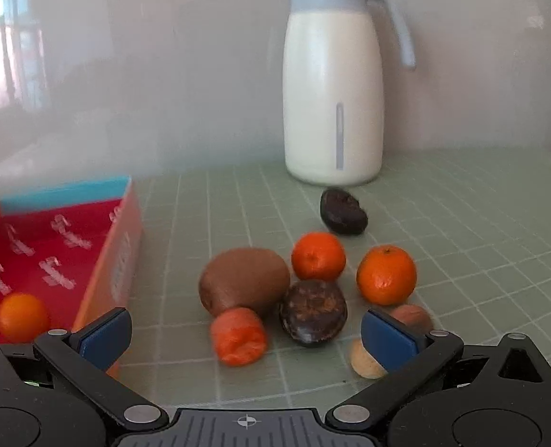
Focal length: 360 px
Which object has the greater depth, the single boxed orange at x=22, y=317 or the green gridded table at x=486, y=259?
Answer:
the green gridded table
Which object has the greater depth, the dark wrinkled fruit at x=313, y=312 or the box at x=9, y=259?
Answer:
the box
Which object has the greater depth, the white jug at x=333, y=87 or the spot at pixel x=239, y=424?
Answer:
the white jug at x=333, y=87
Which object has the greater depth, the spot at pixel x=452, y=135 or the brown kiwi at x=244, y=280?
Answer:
the spot at pixel x=452, y=135
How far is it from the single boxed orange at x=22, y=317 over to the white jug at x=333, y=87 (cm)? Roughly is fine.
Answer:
37 centimetres
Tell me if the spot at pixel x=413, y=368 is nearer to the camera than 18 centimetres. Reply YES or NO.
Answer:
YES
